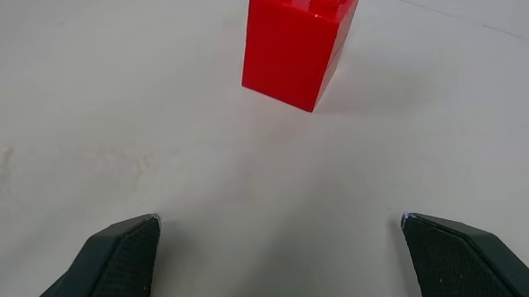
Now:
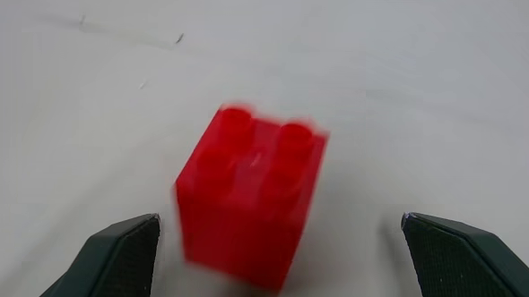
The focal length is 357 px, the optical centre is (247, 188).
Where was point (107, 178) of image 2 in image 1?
[177, 31]
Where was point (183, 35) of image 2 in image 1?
out of view
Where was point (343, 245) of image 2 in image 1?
[359, 92]
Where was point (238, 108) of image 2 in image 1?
out of view
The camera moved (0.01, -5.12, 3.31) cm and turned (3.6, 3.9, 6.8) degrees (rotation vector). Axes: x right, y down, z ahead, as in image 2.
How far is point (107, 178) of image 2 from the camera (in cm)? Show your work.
Same point in image 1: (177, 31)
Lens distortion: small
With the camera's turn undone = (177, 31) rotated by (-3.6, -3.9, -6.8) degrees = (137, 65)
Parallax in y = 65 - 178 = -113 px
Pixels from centre = 65 - 188 = -123 px
Depth = (focal length × move down - pixels from centre × move ahead) / parallax = (357 × (-5.12) - (-123) × 3.31) / (-113) = (-1827.84 - (-407.13)) / (-113) = -1420.71 / (-113) = 12.6 cm
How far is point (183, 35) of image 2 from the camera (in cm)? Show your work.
Same point in image 1: out of view, so can't triangulate
Depth by eye ≈ 18.8 cm
